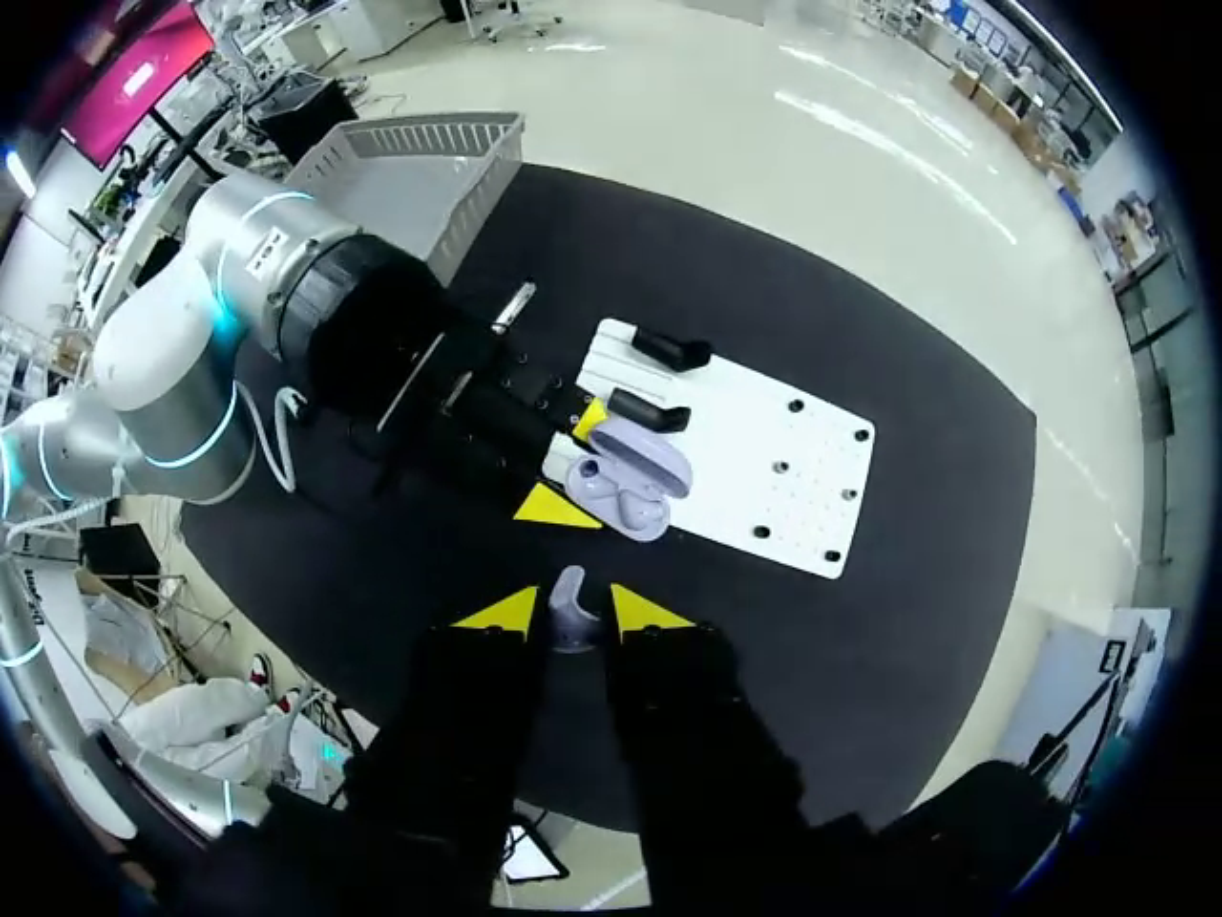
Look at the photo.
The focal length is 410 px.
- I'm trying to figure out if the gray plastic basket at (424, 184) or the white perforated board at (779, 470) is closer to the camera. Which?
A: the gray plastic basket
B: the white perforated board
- B: the white perforated board
